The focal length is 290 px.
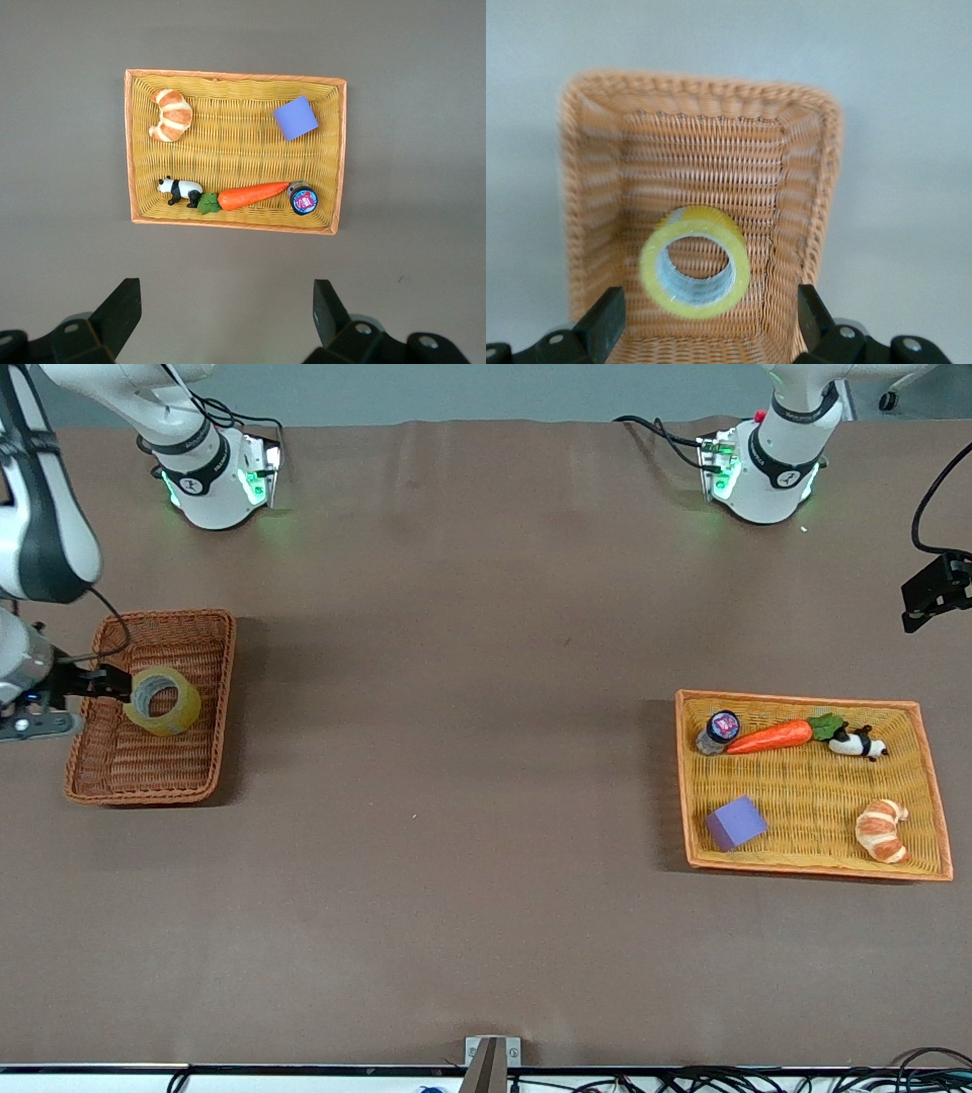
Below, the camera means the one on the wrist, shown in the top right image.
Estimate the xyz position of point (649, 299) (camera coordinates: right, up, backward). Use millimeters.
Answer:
(-97, -139, -348)

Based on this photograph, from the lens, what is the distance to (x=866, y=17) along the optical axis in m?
0.282

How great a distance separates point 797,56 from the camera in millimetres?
289

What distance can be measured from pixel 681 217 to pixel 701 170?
5.7 centimetres

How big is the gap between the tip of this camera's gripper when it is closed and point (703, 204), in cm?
16.3

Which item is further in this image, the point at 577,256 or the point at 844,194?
the point at 844,194

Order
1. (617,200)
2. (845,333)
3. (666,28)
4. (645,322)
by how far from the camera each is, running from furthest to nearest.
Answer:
1. (645,322)
2. (617,200)
3. (666,28)
4. (845,333)

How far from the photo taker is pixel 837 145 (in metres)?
0.247

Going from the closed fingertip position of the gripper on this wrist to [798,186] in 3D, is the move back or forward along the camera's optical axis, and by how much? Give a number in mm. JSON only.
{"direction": "forward", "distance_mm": 124}

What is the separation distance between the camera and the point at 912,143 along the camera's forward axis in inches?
12.36

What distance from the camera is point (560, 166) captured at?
0.856 ft

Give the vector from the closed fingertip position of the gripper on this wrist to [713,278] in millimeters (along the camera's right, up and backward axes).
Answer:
(-10, -49, -171)

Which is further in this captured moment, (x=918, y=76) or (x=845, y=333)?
(x=918, y=76)

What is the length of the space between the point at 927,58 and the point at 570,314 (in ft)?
1.449

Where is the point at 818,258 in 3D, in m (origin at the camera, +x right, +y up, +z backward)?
(0.082, -0.071, -0.275)

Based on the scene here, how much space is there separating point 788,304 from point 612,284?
0.197 m

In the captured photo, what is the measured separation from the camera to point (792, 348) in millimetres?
309

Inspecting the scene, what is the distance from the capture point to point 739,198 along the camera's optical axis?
1.052 feet

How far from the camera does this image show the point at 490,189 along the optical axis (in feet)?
1.005

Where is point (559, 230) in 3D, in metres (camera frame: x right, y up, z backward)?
(-0.188, -0.052, -0.320)

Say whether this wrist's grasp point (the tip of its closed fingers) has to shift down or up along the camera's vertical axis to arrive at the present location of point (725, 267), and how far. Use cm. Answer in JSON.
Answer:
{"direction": "down", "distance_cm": 3.7}

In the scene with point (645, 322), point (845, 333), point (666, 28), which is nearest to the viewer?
point (845, 333)

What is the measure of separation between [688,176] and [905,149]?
23.6 cm

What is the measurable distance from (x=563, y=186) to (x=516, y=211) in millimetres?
100

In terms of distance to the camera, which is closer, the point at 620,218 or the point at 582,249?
the point at 582,249

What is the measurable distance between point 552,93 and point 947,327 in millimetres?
535

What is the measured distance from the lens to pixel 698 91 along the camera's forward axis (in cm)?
25.0
